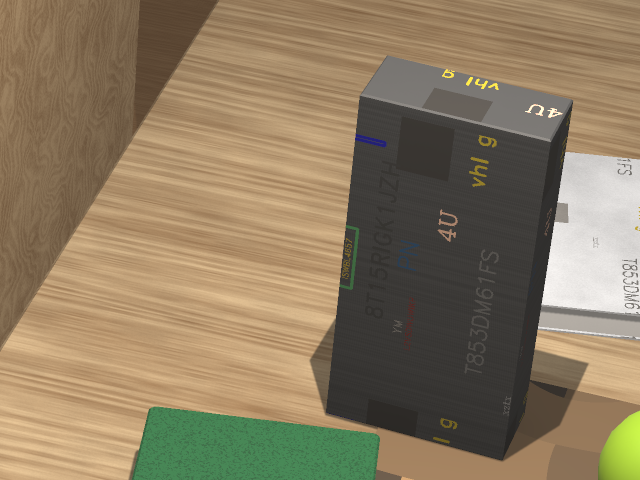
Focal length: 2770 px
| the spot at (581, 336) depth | 1.36 m |
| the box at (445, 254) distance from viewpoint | 1.22 m |
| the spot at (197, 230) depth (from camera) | 1.42 m |
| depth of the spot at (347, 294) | 1.25 m |
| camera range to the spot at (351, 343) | 1.27 m |
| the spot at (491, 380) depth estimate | 1.25 m |
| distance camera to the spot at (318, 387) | 1.31 m |
